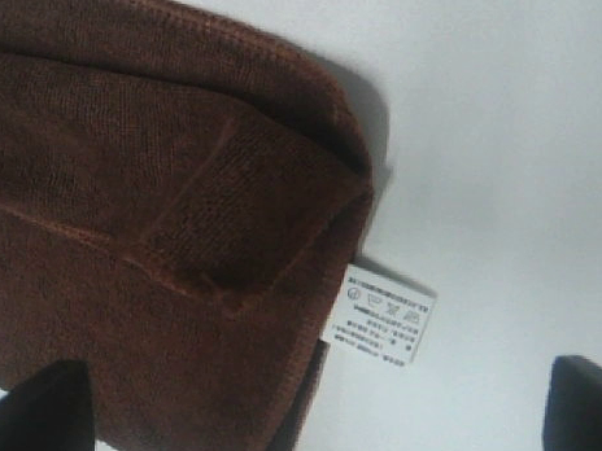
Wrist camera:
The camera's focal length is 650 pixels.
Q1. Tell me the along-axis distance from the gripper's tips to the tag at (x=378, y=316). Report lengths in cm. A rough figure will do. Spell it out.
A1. Eight centimetres

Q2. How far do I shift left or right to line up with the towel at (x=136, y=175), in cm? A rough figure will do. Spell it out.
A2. Left: five centimetres

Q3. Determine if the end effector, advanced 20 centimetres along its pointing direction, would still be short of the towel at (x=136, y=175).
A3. Nope

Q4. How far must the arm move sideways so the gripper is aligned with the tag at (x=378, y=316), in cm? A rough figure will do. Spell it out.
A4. Right: two centimetres

